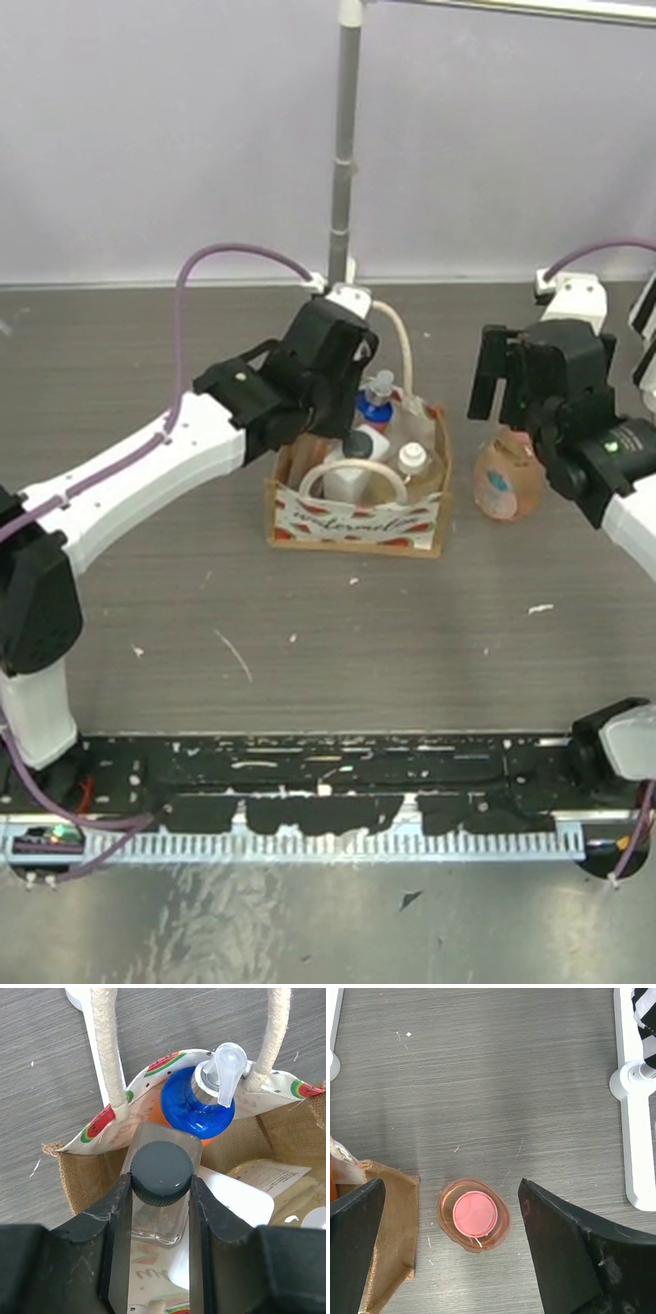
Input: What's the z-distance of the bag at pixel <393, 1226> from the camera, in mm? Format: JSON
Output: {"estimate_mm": 269}
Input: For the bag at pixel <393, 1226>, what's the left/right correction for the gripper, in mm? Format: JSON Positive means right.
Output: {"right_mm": -60}
